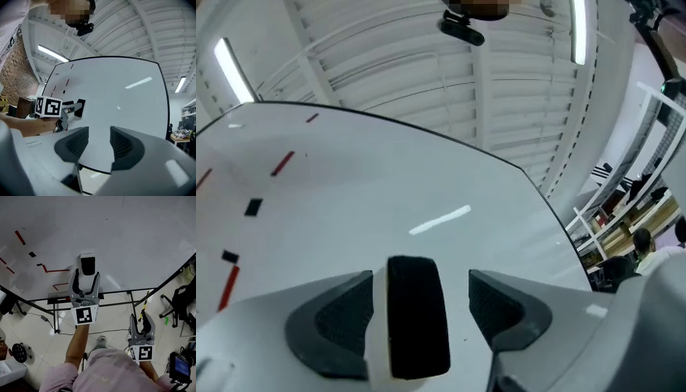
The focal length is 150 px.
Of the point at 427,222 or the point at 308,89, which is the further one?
the point at 308,89

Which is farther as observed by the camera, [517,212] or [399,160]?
[517,212]

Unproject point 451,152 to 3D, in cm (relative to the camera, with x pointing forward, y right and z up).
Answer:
(43.2, 3.3, 12.9)

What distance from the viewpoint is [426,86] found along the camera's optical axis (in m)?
1.329

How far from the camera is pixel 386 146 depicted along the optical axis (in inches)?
12.27

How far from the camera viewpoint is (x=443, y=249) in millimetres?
199

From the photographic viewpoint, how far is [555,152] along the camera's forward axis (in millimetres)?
2336

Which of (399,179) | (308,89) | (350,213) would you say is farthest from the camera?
(308,89)

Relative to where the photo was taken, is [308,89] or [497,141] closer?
[308,89]

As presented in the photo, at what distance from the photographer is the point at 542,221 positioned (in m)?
0.411

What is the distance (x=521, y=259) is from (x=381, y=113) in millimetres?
1766

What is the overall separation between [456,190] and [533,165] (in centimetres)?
282.2

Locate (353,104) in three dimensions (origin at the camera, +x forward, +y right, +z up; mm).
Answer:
(1265, -916, 1017)

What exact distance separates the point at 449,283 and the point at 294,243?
0.191 meters

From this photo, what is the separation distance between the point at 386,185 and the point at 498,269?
0.233m

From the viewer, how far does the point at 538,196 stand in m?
0.552

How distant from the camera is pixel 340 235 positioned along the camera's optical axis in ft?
0.479

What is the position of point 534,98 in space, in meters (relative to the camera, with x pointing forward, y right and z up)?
(1.573, 1.242, 1.273)

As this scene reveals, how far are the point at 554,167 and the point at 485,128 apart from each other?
1.919 metres

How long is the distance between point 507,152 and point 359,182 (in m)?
2.398

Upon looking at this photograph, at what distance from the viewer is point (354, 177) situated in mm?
214

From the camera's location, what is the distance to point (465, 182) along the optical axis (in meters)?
0.350

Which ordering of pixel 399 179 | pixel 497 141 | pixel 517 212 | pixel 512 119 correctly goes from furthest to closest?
pixel 497 141
pixel 512 119
pixel 517 212
pixel 399 179
